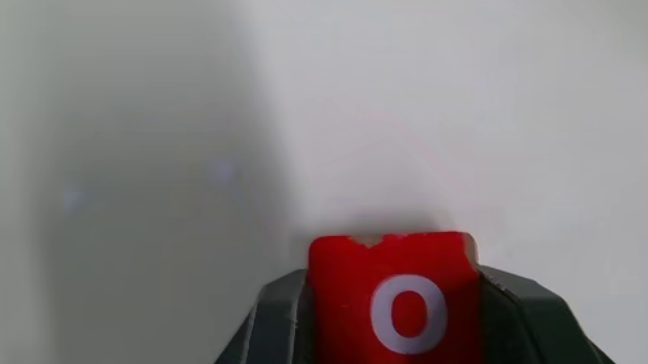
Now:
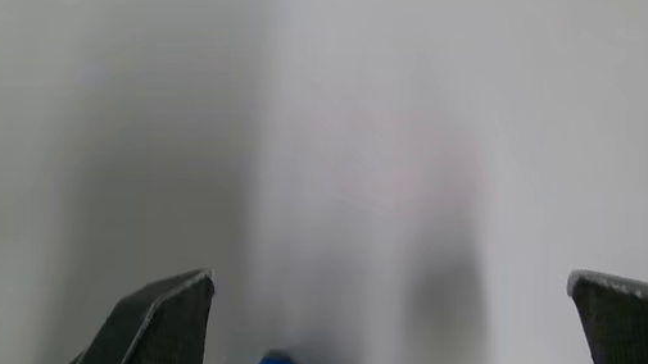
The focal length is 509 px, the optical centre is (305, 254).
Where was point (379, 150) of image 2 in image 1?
[631, 88]
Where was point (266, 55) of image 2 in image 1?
[434, 17]
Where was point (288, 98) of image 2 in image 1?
[486, 62]
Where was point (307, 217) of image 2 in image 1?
[581, 210]
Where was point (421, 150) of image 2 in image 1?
out of view
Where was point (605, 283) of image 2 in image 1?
on the gripper
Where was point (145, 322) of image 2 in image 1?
on the gripper
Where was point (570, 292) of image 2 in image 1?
on the gripper
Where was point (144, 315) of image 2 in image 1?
on the gripper
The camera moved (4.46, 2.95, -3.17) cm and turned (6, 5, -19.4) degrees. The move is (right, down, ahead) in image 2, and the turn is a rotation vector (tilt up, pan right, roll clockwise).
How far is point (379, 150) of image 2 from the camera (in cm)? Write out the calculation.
Same point in image 1: (631, 88)
Lens distortion: small
Without the rotation = (631, 88) rotated by (-6, -5, 19.4) degrees = (592, 253)
Parallax in x = 592 - 379 = 213 px
Pixels from centre = 592 - 305 = 287 px
Depth = (focal length × move right - pixels from centre × move ahead) / parallax = (509 × 4.46 - 287 × (-3.17)) / 213 = (2270.14 - (-909.79)) / 213 = 3179.93 / 213 = 14.9 cm
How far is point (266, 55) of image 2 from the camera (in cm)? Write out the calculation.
Same point in image 1: (434, 17)
Lens distortion: small
Without the rotation = (434, 17) rotated by (-6, -5, 19.4) degrees = (443, 128)
Parallax in x = 443 - 266 = 177 px
Pixels from centre = 443 - 305 = 138 px
Depth = (focal length × move right - pixels from centre × move ahead) / parallax = (509 × 4.46 - 138 × (-3.17)) / 177 = (2270.14 - (-437.46)) / 177 = 2707.6 / 177 = 15.3 cm
